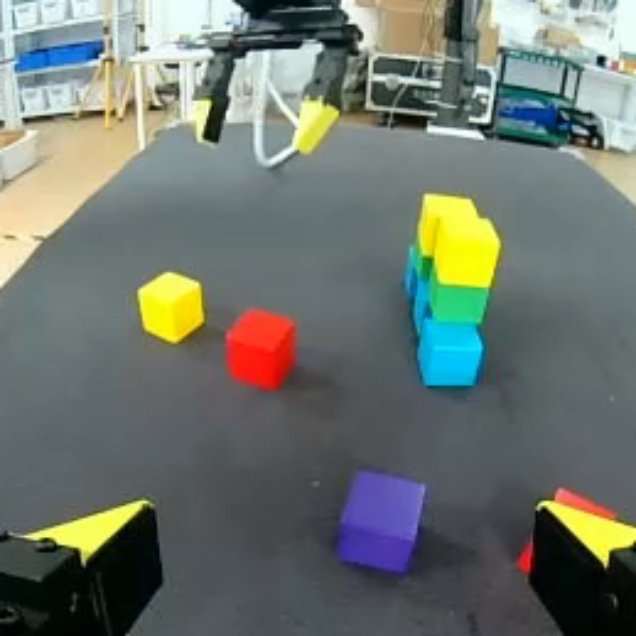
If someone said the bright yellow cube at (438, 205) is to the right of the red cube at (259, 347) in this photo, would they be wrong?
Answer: no
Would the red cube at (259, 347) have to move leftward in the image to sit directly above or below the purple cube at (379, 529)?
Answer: no
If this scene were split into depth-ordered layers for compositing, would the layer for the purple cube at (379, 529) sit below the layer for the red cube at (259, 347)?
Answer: no
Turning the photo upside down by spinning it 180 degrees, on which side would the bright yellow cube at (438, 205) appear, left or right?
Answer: left
